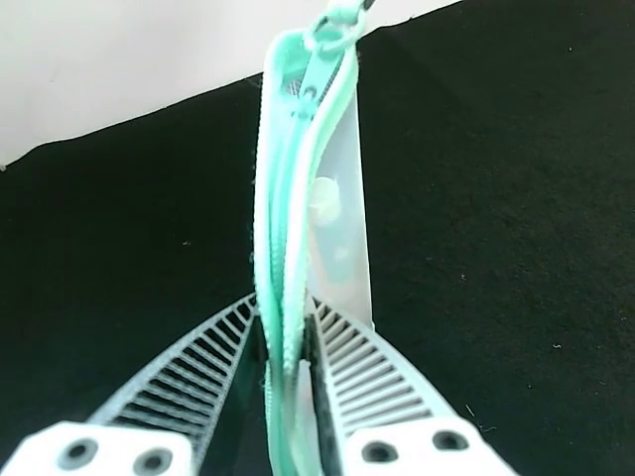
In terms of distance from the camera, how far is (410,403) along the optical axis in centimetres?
8.9

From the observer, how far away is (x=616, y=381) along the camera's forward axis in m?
0.288

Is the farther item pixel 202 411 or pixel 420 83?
pixel 420 83

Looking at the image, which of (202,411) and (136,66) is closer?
(202,411)

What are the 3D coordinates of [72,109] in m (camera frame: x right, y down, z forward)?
(-0.247, -0.130, 0.477)

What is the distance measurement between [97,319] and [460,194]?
0.298 meters

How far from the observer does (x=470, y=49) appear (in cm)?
48.8

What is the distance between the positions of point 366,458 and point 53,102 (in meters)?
0.508

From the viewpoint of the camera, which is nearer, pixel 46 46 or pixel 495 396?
pixel 495 396

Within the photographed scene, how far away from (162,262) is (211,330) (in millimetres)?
256

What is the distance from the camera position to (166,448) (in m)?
0.073

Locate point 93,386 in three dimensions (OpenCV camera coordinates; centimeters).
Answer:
(-14.0, 10.0, 29.7)

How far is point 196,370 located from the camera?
101 millimetres

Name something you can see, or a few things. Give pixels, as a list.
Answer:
- slider [327, 29]

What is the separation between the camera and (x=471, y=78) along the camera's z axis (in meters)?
0.456

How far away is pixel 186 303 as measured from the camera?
0.335 meters

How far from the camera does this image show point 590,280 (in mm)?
330

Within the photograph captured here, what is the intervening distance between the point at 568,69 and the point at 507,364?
0.336 meters
